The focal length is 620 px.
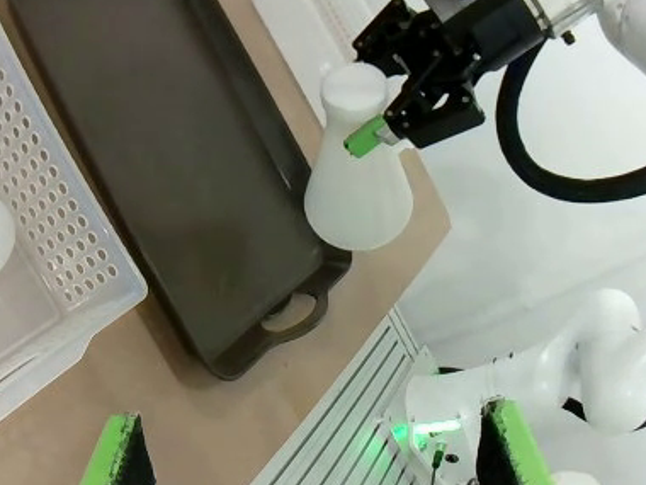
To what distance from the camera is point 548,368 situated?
2.940 ft

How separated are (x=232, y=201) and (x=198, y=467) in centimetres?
25.6

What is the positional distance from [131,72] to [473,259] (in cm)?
143.3

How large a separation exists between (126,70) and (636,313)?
0.805 metres

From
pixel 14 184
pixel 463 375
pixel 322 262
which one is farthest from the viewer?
pixel 463 375

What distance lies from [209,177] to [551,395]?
0.633 m

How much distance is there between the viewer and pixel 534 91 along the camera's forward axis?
61.00 inches

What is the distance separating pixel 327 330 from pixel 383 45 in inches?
12.10

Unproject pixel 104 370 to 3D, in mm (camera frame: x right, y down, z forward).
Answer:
(-151, 89, 403)

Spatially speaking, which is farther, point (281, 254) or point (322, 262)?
point (322, 262)

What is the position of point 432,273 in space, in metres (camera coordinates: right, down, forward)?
(0.337, 0.094, 1.873)

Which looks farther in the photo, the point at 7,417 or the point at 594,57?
the point at 594,57

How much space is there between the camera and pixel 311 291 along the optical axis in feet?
2.053

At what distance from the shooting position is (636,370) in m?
0.761

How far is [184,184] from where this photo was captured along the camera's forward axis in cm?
53.9

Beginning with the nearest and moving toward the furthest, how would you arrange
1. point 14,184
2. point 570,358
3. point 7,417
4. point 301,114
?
point 7,417 → point 14,184 → point 301,114 → point 570,358

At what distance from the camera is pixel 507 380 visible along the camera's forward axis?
3.029 feet

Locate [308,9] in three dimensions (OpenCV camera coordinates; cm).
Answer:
(-1.6, -29.4, 74.2)

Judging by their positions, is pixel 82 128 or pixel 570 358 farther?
pixel 570 358

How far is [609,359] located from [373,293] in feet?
1.157

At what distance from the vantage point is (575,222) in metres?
1.643

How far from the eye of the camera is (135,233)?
443 mm

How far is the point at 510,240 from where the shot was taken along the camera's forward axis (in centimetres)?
174.2
